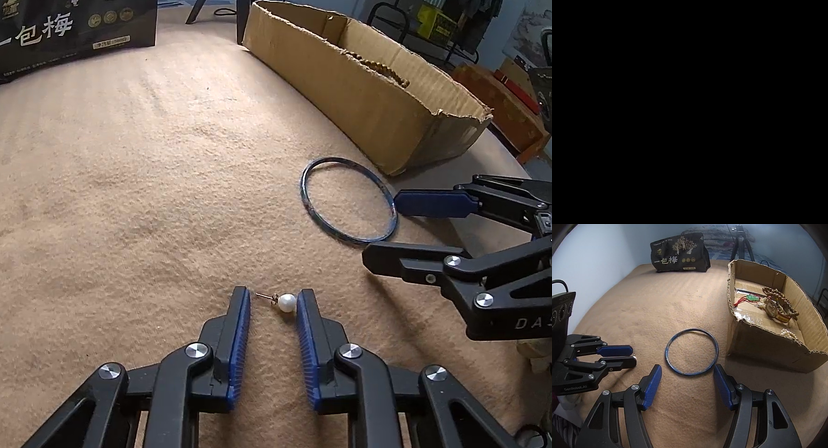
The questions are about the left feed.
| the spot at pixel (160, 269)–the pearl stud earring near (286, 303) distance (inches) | 2.4 |
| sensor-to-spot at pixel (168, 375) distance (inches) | 2.5 |
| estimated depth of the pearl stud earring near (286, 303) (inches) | 4.9 |
